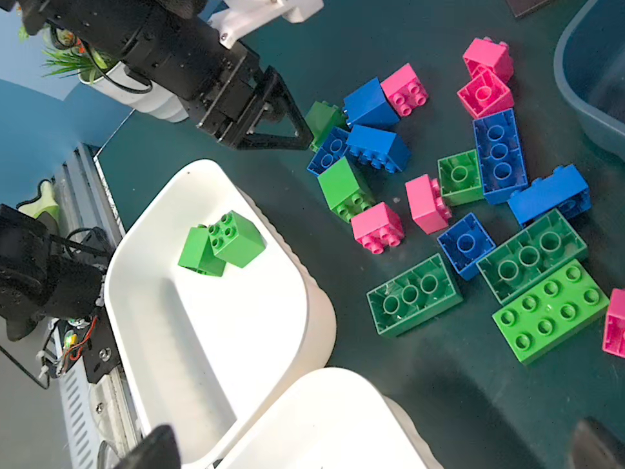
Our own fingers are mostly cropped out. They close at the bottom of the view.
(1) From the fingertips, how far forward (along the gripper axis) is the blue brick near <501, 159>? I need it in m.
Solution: Approximately 0.235m
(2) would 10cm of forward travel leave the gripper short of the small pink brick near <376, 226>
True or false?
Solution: True
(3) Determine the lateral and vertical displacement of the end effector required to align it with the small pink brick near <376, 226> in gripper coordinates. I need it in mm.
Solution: Right by 13mm, then down by 86mm
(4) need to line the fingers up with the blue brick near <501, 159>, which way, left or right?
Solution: Right
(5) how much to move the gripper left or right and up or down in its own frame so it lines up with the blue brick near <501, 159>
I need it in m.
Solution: Right by 0.104m, then down by 0.034m
